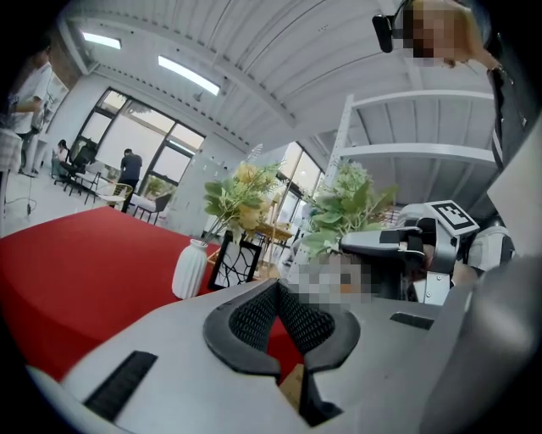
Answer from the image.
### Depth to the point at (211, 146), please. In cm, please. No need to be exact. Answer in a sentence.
From the viewpoint of this photo, the point at (211, 146) is 288 cm away.

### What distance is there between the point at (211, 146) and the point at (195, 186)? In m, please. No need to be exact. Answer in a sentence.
Measured point to point, the point at (211, 146) and the point at (195, 186) are 1.18 m apart.

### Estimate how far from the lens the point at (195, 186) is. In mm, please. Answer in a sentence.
From where the picture was taken, the point at (195, 186) is about 2619 mm away.

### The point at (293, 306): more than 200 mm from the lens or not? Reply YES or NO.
NO.

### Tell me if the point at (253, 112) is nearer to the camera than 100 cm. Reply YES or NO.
NO.

